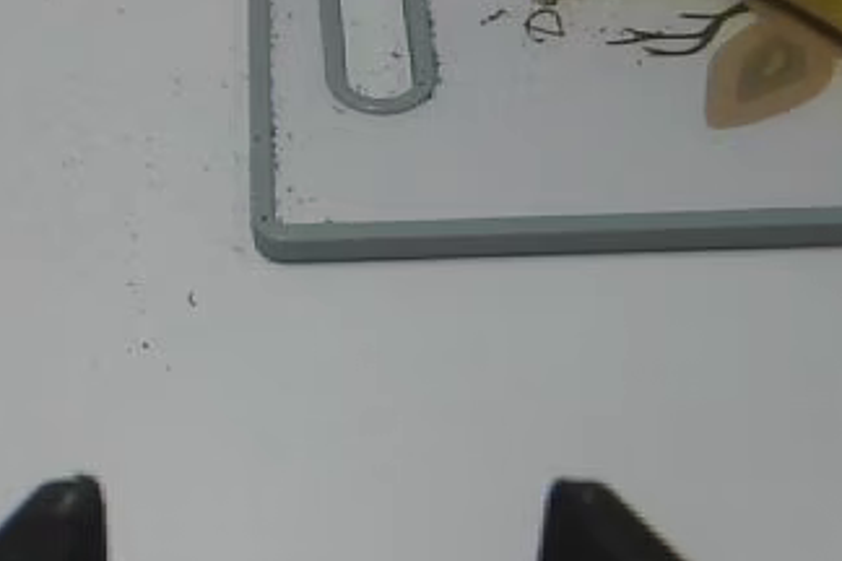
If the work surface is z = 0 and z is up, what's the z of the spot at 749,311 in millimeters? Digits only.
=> 0
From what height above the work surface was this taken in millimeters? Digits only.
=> 328
